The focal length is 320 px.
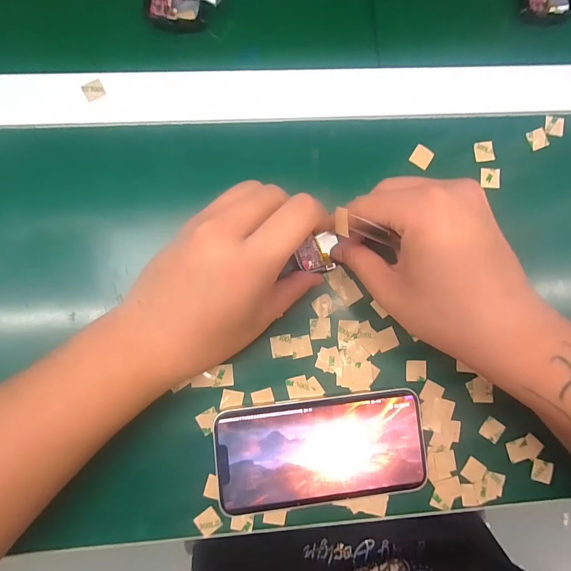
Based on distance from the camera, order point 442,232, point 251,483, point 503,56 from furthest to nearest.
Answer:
point 503,56
point 251,483
point 442,232

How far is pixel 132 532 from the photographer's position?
0.226 meters

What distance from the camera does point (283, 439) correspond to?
22.2 centimetres

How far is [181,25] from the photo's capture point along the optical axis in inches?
10.02

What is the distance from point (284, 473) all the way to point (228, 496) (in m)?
0.041

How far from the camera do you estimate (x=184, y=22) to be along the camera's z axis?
25.4 cm

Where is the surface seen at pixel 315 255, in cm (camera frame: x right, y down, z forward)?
(2.2, -2.1, 23.2)

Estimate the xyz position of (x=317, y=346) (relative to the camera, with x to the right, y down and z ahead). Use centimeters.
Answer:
(2.4, 4.6, 23.6)

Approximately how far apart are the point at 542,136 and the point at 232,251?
0.884ft

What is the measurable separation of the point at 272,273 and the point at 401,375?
0.137 meters

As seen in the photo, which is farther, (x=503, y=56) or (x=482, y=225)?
(x=503, y=56)

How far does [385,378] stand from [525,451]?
0.391ft

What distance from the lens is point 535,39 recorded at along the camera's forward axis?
68.5 centimetres

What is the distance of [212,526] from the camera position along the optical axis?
226 millimetres

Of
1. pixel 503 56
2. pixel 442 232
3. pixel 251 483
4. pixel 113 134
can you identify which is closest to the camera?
pixel 442 232

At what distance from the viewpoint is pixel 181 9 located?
25.6 cm

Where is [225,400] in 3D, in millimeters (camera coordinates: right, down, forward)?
(-42, 83, 232)

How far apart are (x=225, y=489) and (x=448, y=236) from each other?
0.692ft

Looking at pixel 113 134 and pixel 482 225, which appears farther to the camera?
pixel 113 134

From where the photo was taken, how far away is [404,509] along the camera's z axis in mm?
228

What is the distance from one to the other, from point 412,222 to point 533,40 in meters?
0.867

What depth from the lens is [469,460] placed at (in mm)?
231

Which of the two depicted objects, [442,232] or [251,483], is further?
[251,483]
